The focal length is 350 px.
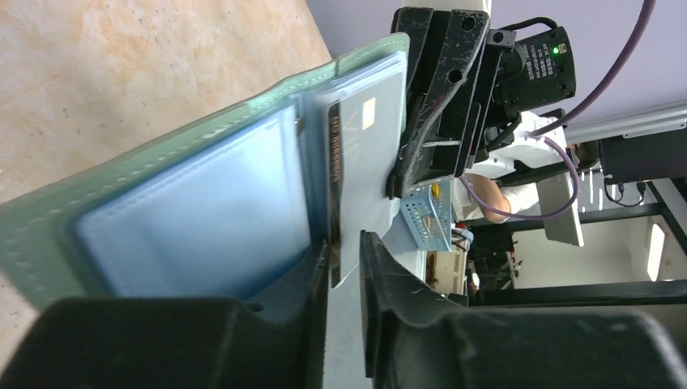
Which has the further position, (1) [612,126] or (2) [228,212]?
(1) [612,126]

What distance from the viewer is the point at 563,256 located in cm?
456.0

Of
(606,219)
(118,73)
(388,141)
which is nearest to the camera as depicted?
(388,141)

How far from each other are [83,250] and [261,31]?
1.508ft

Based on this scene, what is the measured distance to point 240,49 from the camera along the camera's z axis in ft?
1.356

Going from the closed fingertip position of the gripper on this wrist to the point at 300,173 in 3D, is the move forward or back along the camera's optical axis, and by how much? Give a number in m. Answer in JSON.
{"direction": "back", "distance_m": 0.029}

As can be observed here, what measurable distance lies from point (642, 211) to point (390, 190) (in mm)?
5136

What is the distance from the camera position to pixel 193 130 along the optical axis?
83 millimetres

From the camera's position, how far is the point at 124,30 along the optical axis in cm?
28.2

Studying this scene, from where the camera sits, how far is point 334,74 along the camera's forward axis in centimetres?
12.5

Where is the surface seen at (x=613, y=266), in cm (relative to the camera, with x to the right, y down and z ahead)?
(312.0, 84.5, 408.4)

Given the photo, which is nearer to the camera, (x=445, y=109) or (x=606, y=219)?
(x=445, y=109)

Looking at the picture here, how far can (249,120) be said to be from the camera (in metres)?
0.096

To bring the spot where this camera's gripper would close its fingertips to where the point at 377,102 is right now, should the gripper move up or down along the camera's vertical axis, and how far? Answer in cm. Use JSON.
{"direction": "up", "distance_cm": 5.6}

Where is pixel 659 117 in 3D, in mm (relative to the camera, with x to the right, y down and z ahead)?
(604, -149, 673)

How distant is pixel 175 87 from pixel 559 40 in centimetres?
32.3

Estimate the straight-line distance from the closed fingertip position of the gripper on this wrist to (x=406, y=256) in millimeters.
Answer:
726

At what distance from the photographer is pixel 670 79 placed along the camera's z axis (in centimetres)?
63.0

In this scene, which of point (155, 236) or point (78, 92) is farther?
point (78, 92)

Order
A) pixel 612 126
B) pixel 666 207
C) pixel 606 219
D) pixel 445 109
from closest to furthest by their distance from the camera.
pixel 445 109 → pixel 612 126 → pixel 666 207 → pixel 606 219

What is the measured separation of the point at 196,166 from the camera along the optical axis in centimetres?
8.2

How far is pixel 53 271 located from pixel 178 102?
29.1cm

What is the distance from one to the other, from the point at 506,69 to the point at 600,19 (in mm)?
466

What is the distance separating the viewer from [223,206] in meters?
0.091

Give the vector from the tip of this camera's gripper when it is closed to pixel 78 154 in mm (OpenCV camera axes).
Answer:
(-185, -47, 86)

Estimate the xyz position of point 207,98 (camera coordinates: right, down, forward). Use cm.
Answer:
(-14.4, -9.8, 35.4)

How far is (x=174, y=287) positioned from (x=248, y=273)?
24 millimetres
